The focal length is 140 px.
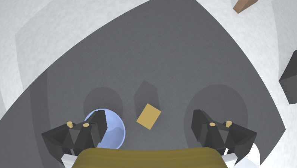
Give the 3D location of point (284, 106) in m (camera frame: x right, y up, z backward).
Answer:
(1.435, -0.241, -0.952)

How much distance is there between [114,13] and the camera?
3.797 feet

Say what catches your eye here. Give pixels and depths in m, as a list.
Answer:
- bowl (112, 130): 0.315 m
- block (148, 116): 0.300 m

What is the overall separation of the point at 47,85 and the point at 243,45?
4.846ft

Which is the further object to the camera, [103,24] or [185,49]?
[103,24]

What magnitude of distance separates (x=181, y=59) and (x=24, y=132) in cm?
55.3

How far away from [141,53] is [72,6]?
1.41 metres

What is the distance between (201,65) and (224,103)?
11.9 centimetres

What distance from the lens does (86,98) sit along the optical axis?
336 mm

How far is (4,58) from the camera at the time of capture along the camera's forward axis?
1111 millimetres

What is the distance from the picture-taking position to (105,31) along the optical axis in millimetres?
374

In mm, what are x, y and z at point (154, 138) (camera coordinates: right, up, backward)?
(15, -131, -315)

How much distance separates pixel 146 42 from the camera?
364mm

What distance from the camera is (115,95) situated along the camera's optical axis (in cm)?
33.7

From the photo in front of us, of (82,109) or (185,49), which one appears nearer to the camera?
(82,109)

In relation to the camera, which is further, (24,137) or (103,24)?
(103,24)

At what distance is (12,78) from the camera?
1.05m

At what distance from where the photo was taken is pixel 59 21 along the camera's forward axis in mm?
1167
